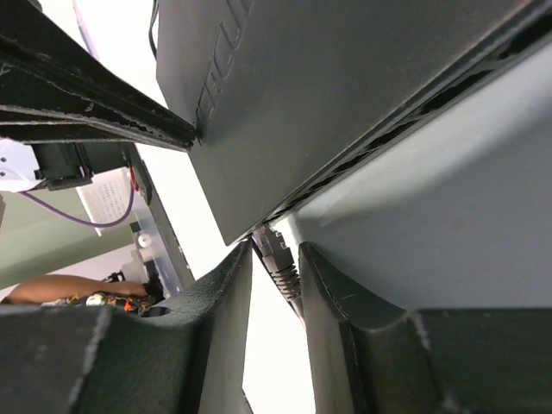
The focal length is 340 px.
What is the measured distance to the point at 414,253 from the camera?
0.097 m

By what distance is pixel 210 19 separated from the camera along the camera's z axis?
10.8 cm

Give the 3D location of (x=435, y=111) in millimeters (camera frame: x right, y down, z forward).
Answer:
(32, -20, 68)

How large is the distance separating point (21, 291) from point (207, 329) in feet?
3.879

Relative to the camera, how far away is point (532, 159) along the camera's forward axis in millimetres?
63

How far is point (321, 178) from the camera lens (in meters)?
0.091

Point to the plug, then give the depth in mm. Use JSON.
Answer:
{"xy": [278, 260], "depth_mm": 143}

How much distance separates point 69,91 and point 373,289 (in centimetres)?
12.8

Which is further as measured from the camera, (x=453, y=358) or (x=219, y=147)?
(x=219, y=147)

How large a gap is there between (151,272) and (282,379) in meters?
0.823

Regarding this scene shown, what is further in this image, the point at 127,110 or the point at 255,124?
the point at 127,110

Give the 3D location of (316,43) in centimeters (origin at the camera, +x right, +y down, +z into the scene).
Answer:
(0.8, -3.5, 7.0)

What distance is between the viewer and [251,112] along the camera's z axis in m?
0.105

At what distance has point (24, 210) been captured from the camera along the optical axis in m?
1.550

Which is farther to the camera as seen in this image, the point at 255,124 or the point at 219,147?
the point at 219,147

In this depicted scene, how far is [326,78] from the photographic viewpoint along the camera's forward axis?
0.234 ft

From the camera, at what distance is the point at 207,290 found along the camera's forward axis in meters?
0.089
